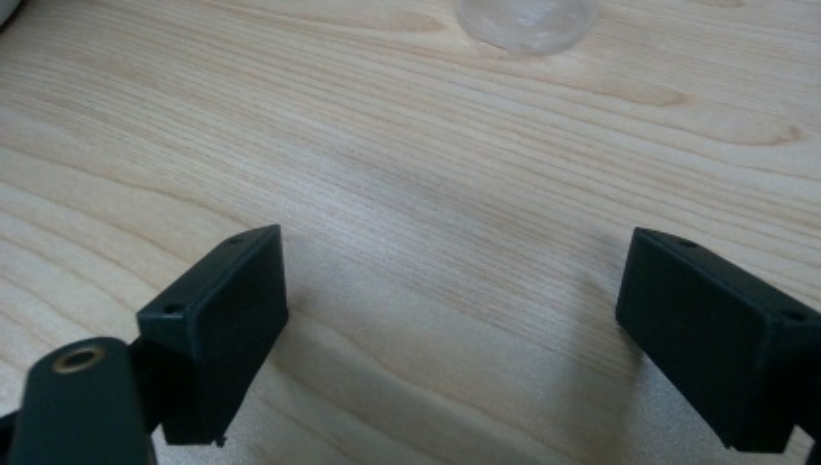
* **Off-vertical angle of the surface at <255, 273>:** 6 deg
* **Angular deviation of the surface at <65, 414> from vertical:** 52 deg
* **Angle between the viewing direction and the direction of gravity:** 27 deg
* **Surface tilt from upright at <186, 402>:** 47 deg
